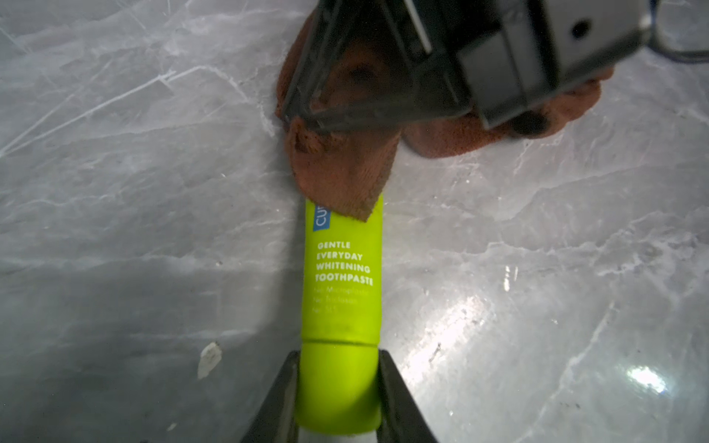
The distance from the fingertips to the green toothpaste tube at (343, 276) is 3 cm.
